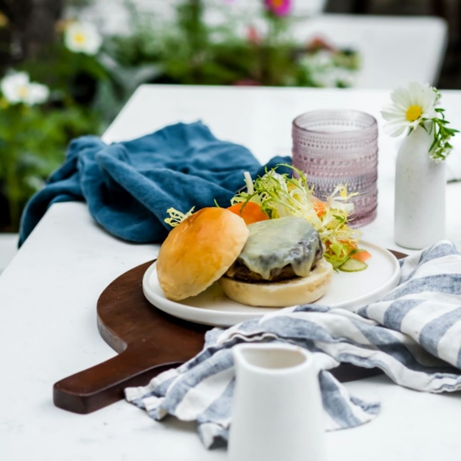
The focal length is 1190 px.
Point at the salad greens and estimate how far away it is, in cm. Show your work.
Location: (299, 205)
Edge pixels: (170, 208), (361, 234)
Size in pixels = √((361 − 170)² + (234 − 208)²) = 193 px
True size ≈ 19.5 cm
Distance = focal length × true size / size in pixels = 1190 × 19.5 / 193 = 120.2 cm
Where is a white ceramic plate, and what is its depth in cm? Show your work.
Location: (236, 313)
Edge pixels: (157, 307), (398, 278)
Size in pixels = √((398 − 157)² + (307 − 278)²) = 243 px
True size ≈ 23.2 cm
Distance = focal length × true size / size in pixels = 1190 × 23.2 / 243 = 113.6 cm
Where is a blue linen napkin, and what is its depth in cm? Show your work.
Location: (146, 179)
Edge pixels: (27, 205), (288, 156)
Size in pixels = √((288 − 27)² + (205 − 156)²) = 266 px
True size ≈ 32.0 cm
Distance = focal length × true size / size in pixels = 1190 × 32.0 / 266 = 143.2 cm
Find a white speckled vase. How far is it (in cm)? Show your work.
Location: (419, 194)
Edge pixels: (418, 126), (419, 249)
Size in pixels = √((419 − 418)² + (249 − 126)²) = 123 px
True size ≈ 13.2 cm
Distance = focal length × true size / size in pixels = 1190 × 13.2 / 123 = 127.7 cm
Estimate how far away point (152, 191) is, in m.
1.348
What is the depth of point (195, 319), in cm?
110.6
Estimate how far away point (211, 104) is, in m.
1.875
